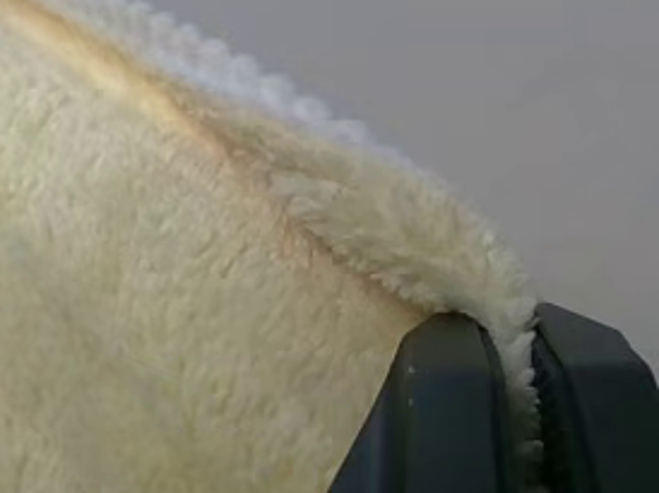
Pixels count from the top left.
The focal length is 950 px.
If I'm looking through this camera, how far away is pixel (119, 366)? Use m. Its depth is about 0.110 m.
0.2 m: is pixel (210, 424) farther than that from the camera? no
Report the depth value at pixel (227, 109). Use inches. It's roughly 4.6 in from the lens.
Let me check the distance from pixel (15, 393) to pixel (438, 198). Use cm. The distance is about 5.8 cm.
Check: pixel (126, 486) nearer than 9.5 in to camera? yes
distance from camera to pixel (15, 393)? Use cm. 11.7 cm.
